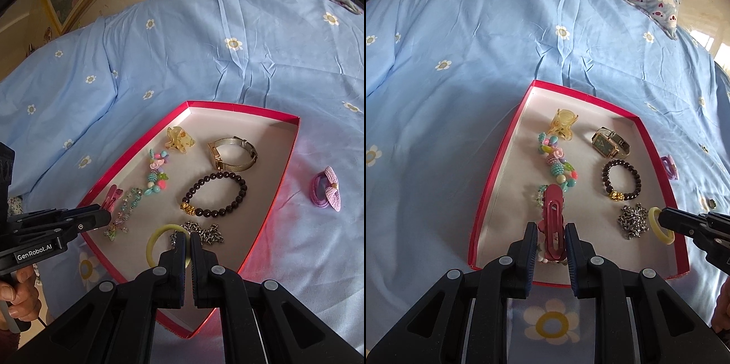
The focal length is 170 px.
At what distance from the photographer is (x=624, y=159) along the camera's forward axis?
0.233 m

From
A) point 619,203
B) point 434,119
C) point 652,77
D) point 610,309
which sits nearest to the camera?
point 610,309

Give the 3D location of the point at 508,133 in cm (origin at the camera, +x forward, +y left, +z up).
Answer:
(16.9, 4.0, 5.0)

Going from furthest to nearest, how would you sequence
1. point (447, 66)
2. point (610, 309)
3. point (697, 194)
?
point (447, 66)
point (697, 194)
point (610, 309)

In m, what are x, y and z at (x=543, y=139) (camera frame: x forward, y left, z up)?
(0.188, 0.006, 0.047)

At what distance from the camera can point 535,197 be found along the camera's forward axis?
0.163 m

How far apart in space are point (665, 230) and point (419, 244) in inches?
9.43

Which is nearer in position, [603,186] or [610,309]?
[610,309]

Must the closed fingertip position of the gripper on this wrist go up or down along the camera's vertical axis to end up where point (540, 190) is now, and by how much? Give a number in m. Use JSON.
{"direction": "up", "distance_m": 0.028}

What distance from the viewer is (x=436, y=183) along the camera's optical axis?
0.153 m

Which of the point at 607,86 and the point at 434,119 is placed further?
the point at 607,86

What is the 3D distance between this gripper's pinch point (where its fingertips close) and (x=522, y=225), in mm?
27

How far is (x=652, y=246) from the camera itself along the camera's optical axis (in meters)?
0.160

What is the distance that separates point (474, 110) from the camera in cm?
23.3

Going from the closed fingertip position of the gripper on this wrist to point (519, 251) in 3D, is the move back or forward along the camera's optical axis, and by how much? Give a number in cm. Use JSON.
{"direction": "back", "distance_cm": 4.0}

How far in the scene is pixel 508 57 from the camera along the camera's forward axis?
0.349 meters

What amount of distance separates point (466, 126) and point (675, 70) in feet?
2.263

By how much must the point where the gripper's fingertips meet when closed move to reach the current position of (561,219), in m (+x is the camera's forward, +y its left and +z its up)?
(-0.005, -0.009, 0.009)

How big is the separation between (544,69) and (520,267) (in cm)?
43.4

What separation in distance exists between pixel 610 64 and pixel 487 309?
1.868 ft

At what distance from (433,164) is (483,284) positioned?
0.164 metres

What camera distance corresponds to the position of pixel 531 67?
1.188 ft

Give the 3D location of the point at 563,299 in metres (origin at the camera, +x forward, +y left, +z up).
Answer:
(0.114, -0.012, -0.094)

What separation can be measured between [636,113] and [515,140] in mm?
289

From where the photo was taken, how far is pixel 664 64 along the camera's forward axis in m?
0.397

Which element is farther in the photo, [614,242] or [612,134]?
[612,134]

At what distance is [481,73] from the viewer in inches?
12.81
